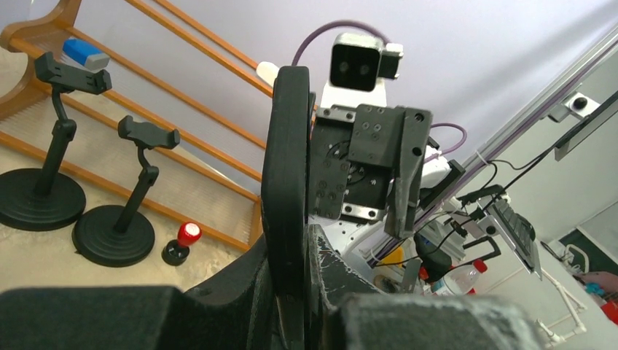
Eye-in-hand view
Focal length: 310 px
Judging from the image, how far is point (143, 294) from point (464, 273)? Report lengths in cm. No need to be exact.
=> About 91 centimeters.
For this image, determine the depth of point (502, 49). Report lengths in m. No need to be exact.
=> 0.66 meters from the camera.
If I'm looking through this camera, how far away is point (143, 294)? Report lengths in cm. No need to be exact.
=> The depth is 3 centimeters.
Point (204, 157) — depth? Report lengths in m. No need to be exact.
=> Depth: 0.75 meters.
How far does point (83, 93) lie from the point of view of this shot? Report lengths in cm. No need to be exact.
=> Depth: 67 centimeters.
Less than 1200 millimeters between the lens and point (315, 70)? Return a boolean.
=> true
